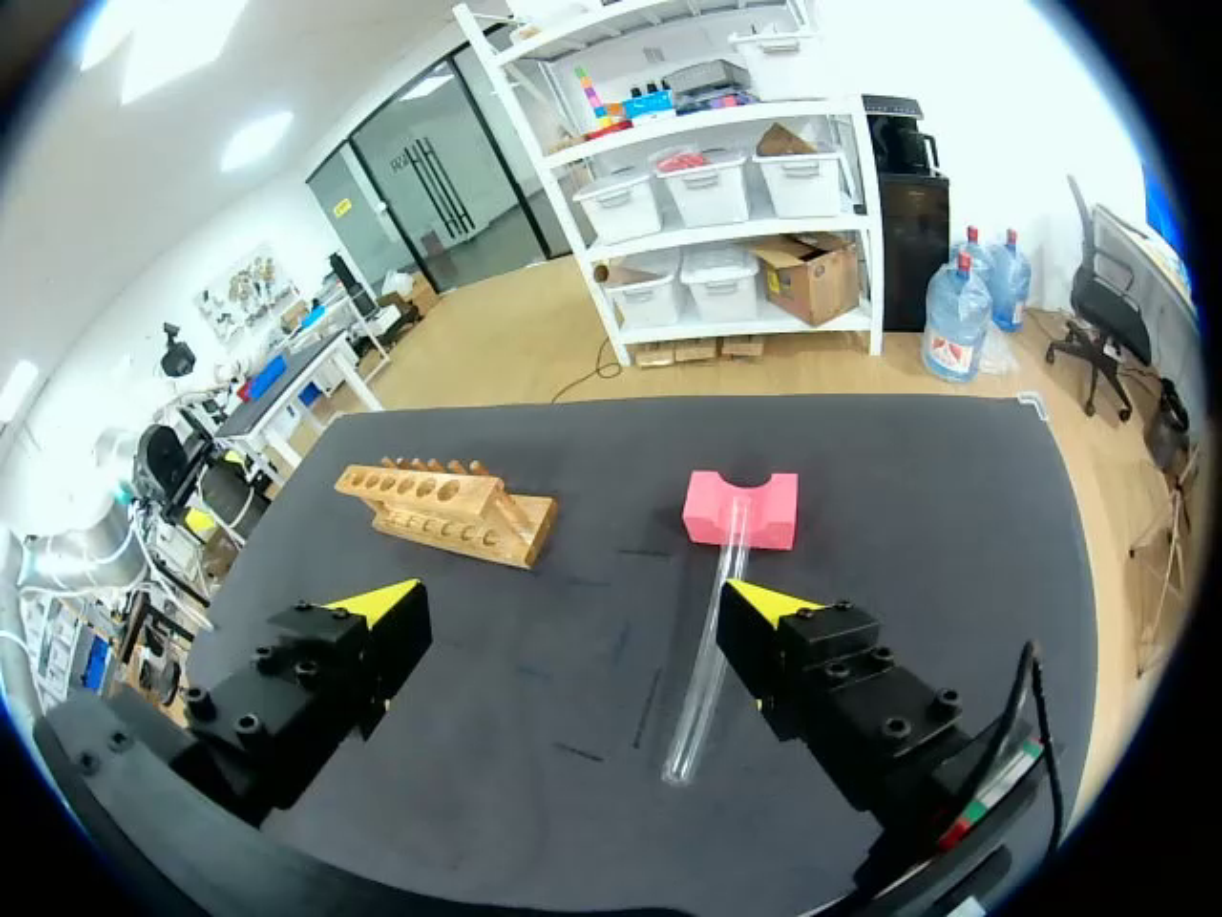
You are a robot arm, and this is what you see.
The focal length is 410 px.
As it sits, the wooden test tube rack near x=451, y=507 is three inches tall.
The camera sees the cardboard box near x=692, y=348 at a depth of sixty-six inches.
